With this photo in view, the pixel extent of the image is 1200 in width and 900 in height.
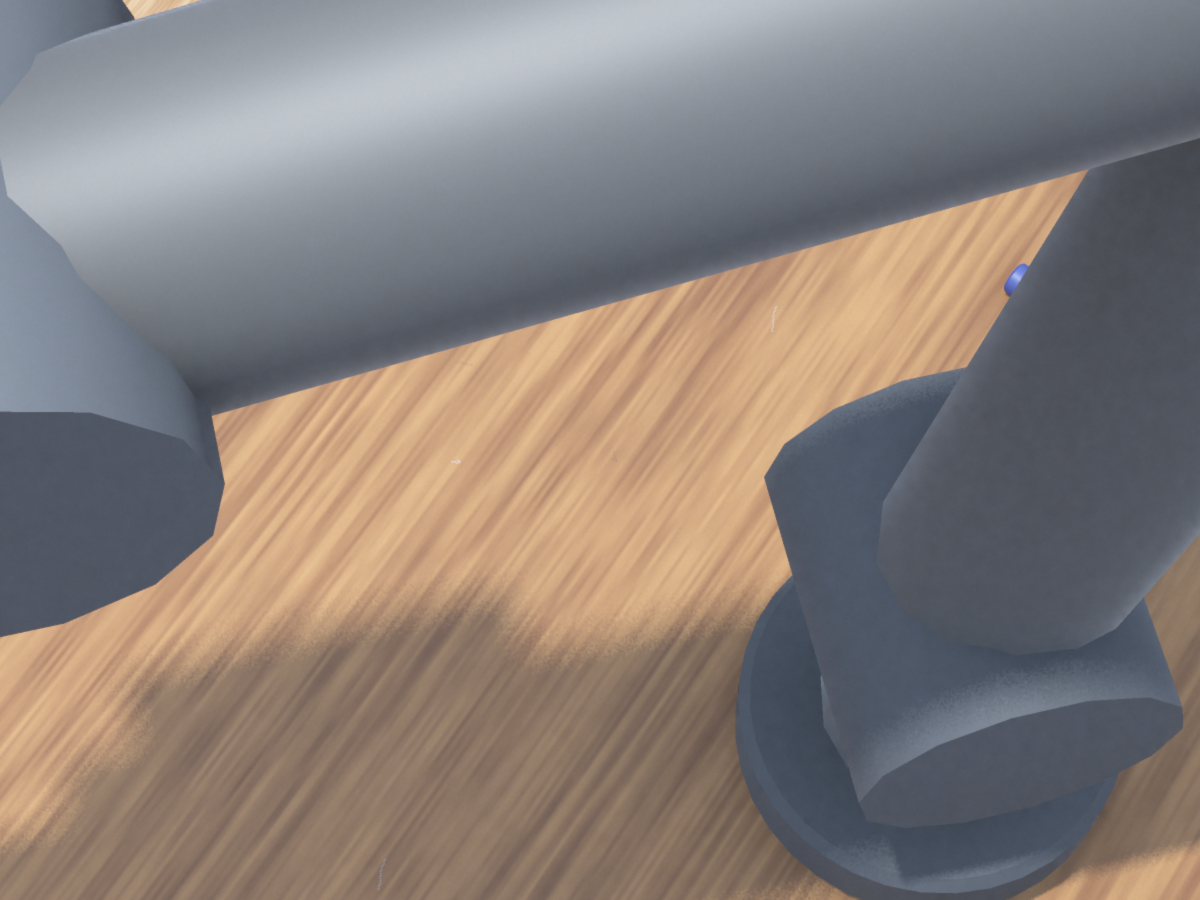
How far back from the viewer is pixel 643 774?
975 mm

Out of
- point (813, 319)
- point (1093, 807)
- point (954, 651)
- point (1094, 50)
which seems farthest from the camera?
point (813, 319)

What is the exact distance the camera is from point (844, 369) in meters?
1.048

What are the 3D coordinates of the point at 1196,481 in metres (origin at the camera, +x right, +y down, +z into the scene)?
(0.160, 0.008, 0.695)

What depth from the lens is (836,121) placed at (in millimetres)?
501

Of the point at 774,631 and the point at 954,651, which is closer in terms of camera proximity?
the point at 954,651

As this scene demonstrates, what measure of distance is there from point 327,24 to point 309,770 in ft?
1.684

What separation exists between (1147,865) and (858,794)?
18.2 centimetres

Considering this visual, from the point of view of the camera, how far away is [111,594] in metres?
0.567

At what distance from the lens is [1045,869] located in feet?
3.071

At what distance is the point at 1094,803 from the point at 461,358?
0.309 m

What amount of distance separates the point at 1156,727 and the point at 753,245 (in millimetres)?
368

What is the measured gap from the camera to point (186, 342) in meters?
0.515

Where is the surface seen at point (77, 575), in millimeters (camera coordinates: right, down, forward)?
(-112, 27, 555)

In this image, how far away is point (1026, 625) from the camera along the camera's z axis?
30.66 inches

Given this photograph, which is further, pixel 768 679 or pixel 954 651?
pixel 768 679

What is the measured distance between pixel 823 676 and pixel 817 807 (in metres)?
0.101

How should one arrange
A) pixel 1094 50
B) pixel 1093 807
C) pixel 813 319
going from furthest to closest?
pixel 813 319 > pixel 1093 807 > pixel 1094 50

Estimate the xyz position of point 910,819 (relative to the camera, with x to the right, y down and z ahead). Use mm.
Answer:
(104, 124, 865)

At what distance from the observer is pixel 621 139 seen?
0.500 meters

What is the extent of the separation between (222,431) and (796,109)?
57.2 centimetres

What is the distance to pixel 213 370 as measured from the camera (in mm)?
523
